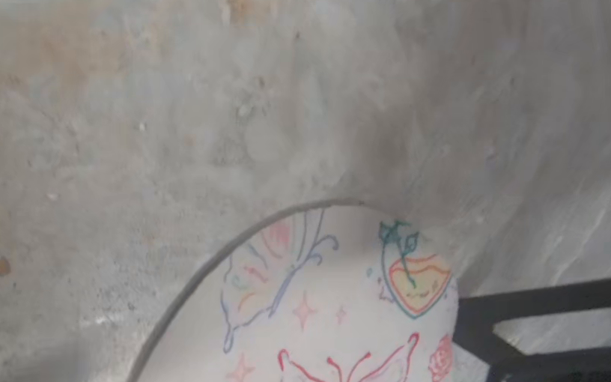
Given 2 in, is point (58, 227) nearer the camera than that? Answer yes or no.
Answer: No
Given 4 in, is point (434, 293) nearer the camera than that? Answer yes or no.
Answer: No
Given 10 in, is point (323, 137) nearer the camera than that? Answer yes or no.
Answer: Yes
